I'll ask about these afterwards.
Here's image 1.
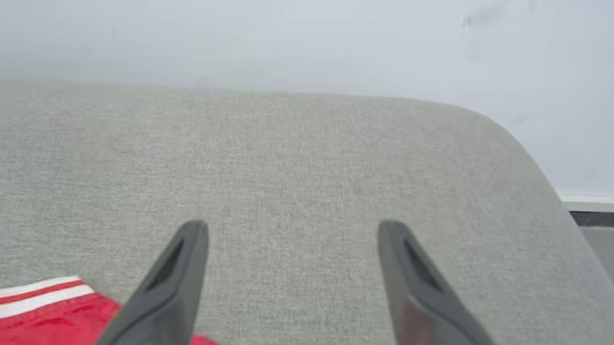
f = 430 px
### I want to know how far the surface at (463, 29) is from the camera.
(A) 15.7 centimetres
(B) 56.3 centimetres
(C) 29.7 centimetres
(B)

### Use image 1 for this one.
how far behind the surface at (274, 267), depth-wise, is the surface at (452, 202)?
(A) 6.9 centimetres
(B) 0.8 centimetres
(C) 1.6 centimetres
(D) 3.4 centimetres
(A)

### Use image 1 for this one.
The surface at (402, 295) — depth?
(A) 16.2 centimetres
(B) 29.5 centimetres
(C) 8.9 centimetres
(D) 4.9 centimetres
(C)

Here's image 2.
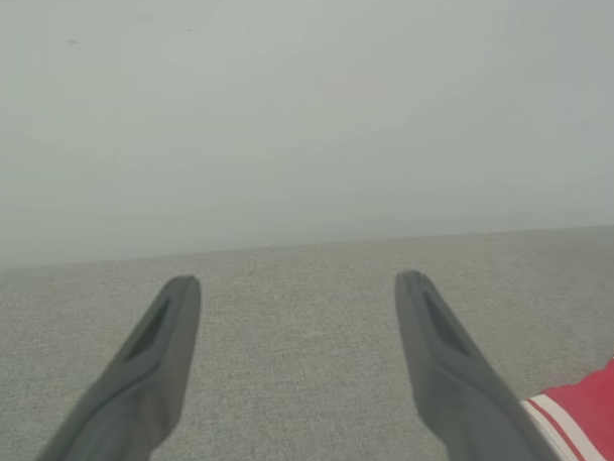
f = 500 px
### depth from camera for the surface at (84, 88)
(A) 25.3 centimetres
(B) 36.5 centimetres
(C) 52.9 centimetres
(C)

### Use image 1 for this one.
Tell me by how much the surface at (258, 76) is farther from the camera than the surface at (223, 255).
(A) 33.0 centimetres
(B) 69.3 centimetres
(A)

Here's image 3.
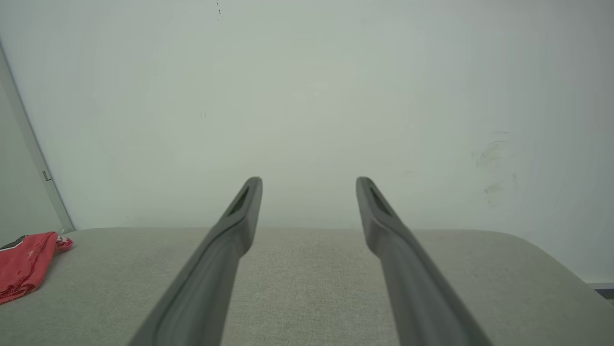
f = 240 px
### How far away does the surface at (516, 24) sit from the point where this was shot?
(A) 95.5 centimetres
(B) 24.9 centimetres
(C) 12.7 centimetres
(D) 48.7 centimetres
(D)

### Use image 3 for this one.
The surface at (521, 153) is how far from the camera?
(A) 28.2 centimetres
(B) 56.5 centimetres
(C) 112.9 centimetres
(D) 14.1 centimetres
(B)

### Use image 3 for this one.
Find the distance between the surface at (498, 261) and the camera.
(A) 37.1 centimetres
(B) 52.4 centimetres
(A)

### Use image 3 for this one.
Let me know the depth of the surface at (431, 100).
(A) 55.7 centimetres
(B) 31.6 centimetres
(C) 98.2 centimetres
(A)

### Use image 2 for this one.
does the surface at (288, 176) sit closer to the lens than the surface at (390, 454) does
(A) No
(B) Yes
(A)

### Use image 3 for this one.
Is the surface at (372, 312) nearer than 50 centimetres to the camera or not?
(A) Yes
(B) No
(A)

